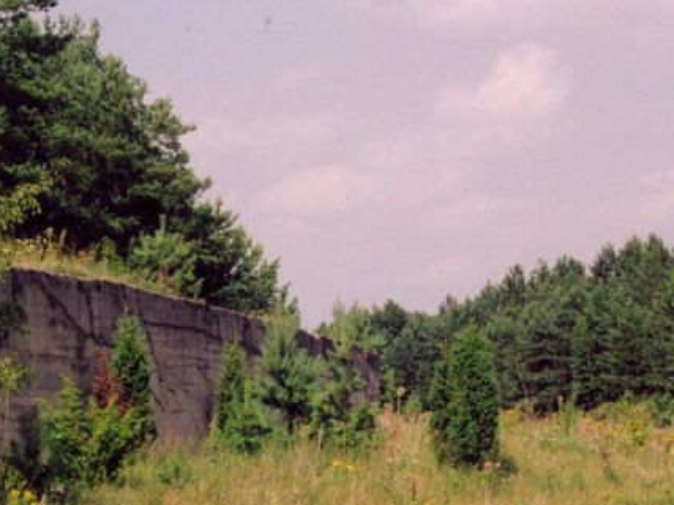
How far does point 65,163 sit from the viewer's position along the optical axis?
19636 millimetres

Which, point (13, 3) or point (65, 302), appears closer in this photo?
point (65, 302)

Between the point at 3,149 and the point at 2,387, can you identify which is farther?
the point at 3,149

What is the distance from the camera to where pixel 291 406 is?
47.7 ft

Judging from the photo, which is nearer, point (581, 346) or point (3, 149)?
point (3, 149)

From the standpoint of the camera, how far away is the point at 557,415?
17.4 m

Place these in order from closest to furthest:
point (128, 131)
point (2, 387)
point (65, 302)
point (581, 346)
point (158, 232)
point (2, 387) → point (65, 302) → point (158, 232) → point (128, 131) → point (581, 346)

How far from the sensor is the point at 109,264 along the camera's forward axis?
59.4 feet

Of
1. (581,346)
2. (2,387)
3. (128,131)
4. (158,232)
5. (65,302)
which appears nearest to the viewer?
(2,387)

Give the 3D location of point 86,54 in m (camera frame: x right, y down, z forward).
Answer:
(-8.02, -6.32, 34.56)

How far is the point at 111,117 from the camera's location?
863 inches

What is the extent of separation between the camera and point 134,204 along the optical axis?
21897mm

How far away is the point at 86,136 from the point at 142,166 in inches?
78.2

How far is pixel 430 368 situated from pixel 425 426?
44516 mm

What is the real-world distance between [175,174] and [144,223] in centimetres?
120

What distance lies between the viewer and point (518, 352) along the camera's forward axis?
46.4 m

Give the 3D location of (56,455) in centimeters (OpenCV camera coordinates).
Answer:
(-287, 207, 1087)

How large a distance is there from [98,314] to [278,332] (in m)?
2.44

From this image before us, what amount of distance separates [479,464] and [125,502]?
15.1 ft

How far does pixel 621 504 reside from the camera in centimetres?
1092

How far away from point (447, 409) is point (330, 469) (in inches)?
70.9

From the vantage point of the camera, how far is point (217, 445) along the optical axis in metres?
14.5

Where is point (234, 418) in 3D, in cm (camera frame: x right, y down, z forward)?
(-140, 227, 1454)
